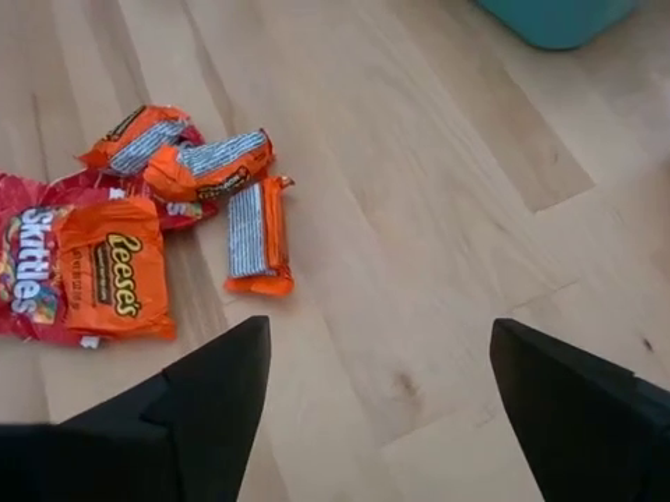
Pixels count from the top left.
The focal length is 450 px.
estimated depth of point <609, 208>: 10.5 inches
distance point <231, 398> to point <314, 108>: 9.6 inches
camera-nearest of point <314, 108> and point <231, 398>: Point <231, 398>
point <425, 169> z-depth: 10.8 inches
